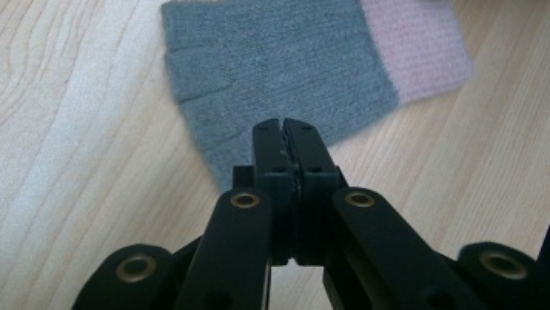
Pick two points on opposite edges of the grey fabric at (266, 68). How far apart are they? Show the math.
Actual size ≈ 10.6 cm
Edges: (178, 102), (367, 31)
Apparent size = √((367 - 178)² + (102 - 31)²) = 202 px
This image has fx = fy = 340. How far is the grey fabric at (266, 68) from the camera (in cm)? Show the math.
Depth = focal length × actual size / apparent size = 340 × 10.6 / 202 = 17.8 cm
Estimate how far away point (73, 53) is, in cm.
15.0
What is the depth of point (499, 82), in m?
0.193
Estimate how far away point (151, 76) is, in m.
0.155
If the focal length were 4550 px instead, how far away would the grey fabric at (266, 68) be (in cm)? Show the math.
Depth = focal length × actual size / apparent size = 4550 × 10.6 / 202 = 238.8 cm
